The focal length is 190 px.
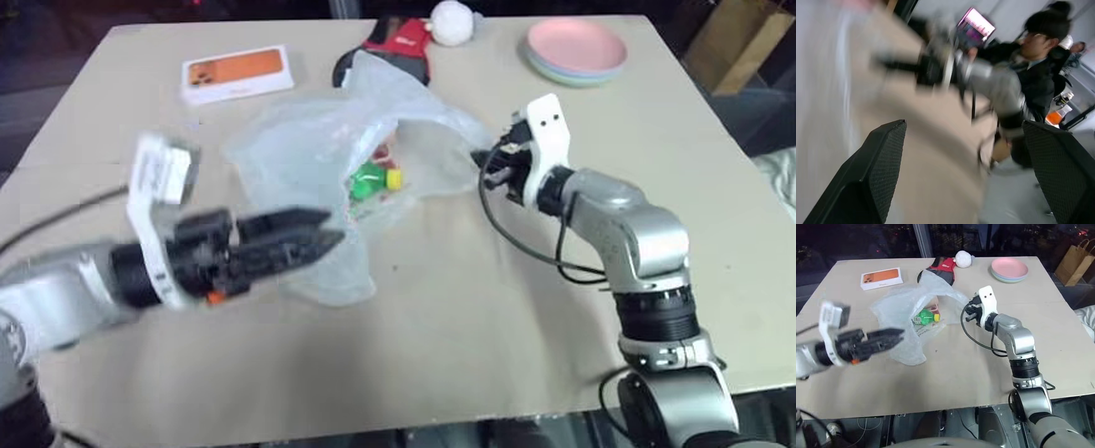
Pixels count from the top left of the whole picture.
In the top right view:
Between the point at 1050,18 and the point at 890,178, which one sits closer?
the point at 890,178

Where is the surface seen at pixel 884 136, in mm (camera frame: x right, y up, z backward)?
(-25, -10, -75)

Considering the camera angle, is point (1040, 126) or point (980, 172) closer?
point (1040, 126)

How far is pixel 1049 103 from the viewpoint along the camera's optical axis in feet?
3.165

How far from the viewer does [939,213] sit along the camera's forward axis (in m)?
0.263

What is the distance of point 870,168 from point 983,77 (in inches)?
12.24

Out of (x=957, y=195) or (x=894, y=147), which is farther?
(x=957, y=195)

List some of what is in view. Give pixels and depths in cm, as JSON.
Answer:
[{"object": "person", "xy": [1038, 70], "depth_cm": 98.2}]

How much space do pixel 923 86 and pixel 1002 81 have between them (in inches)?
5.69

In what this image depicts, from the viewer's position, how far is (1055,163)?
0.072m

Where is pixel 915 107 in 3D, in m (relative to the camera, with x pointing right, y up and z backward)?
(-0.065, 0.010, -0.397)

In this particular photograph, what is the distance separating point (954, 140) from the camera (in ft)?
1.338

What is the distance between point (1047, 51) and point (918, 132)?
36.41 inches

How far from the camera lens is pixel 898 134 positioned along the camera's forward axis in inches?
3.53

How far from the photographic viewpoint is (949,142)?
1.285 feet

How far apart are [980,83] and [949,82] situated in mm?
65

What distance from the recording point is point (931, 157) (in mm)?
331

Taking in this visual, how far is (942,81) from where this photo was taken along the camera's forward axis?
31.1 cm
